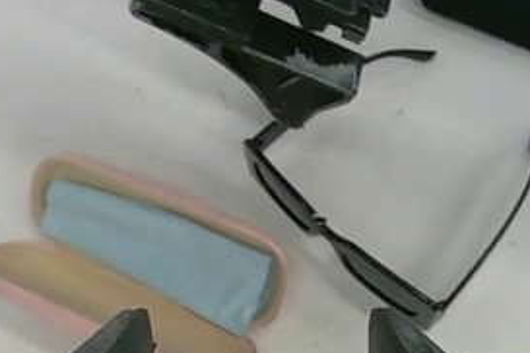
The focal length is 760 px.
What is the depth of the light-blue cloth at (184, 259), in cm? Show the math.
Actual size ≈ 13.8 cm
Edges: (49, 192), (264, 299)
Apparent size = √((264 - 49)² + (299 - 192)²) = 240 px
Depth = focal length × actual size / apparent size = 760 × 13.8 / 240 = 43.7 cm
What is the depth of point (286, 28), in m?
0.32
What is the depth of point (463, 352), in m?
0.41
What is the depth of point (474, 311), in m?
0.42
